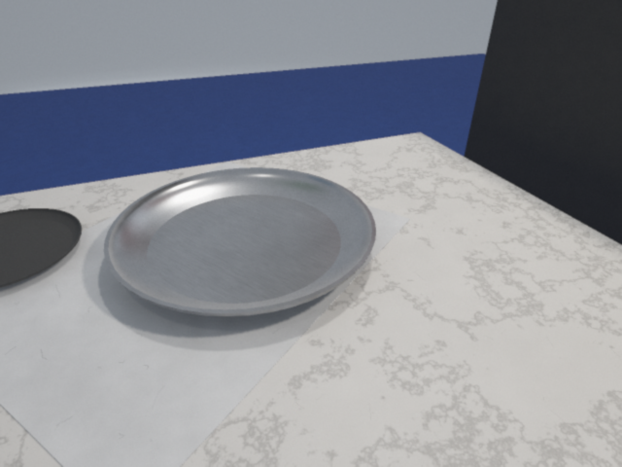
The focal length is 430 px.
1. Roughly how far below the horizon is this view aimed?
33 deg
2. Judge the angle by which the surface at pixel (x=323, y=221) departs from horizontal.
0 deg
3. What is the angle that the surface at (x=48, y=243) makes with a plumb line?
90 deg
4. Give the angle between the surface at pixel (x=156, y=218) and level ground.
24 deg
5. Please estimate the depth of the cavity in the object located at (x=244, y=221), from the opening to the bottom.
22mm
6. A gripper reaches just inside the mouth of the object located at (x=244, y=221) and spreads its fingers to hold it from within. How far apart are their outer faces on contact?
269mm
